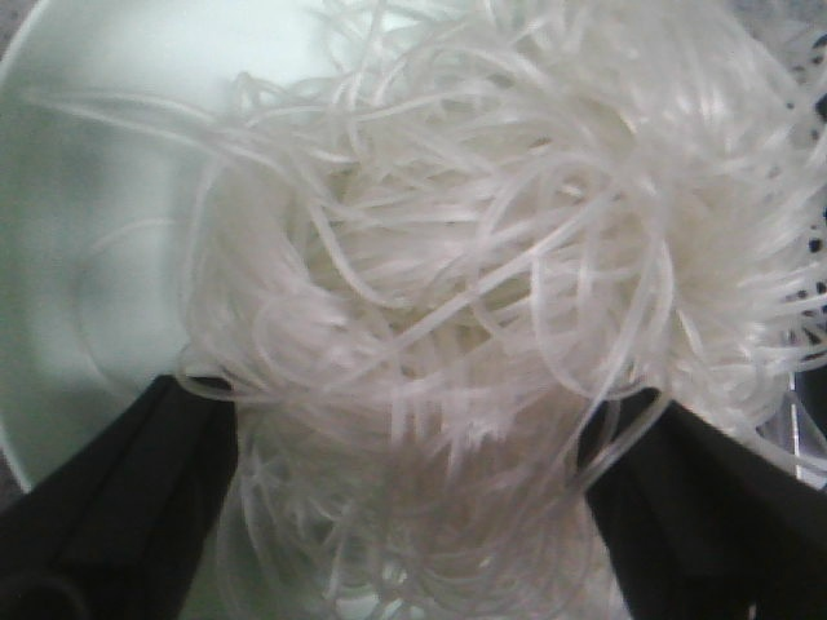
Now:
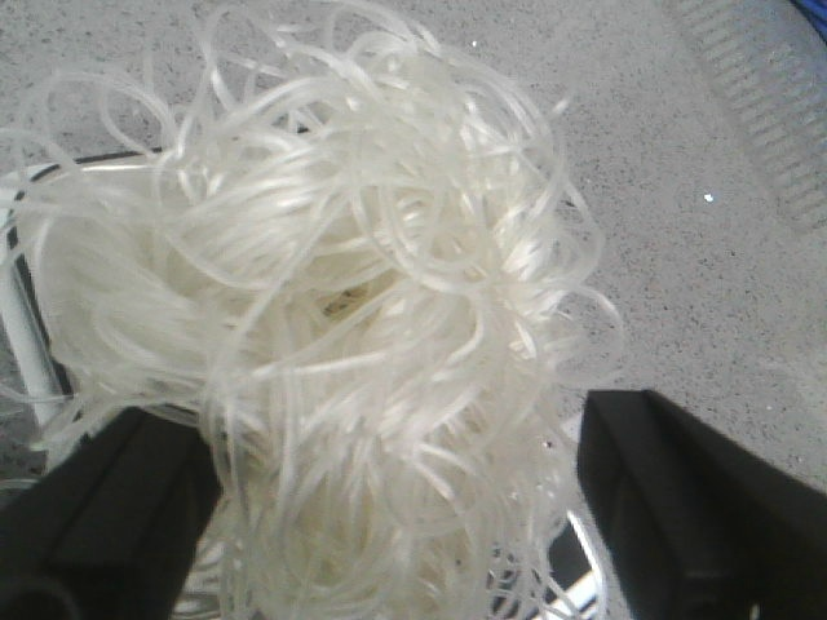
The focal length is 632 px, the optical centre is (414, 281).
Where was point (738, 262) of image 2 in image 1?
out of view
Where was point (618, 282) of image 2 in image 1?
out of view
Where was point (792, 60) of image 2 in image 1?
out of view
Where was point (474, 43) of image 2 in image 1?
out of view
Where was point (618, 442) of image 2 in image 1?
on the gripper
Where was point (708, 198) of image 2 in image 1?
out of view
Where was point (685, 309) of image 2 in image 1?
out of view
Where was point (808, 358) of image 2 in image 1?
out of view
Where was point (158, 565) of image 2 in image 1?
on the gripper
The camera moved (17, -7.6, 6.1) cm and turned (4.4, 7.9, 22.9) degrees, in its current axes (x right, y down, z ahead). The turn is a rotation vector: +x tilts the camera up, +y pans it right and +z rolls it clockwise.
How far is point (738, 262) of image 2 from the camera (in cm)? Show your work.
Same point in image 1: out of view, so can't triangulate
Depth ≈ 38.7 cm
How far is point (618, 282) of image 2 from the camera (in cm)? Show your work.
Same point in image 1: out of view, so can't triangulate
Depth ≈ 32.6 cm
